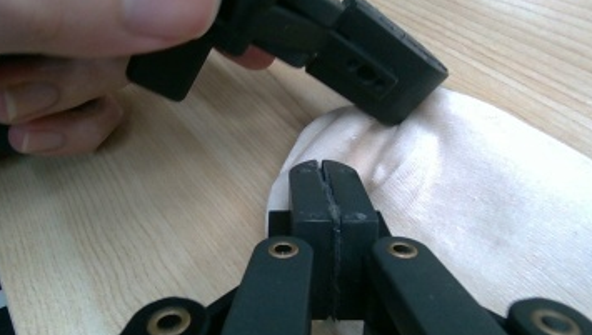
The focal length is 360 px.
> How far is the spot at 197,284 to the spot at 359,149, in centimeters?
About 6.8 cm, straight-line.
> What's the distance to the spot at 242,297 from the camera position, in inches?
Somewhere near 2.7 in.
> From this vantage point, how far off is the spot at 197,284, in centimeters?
Around 10.8 cm.
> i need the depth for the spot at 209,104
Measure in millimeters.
I'd say 149 mm.
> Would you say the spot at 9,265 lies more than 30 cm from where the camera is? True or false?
False
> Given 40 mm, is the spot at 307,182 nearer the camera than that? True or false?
False
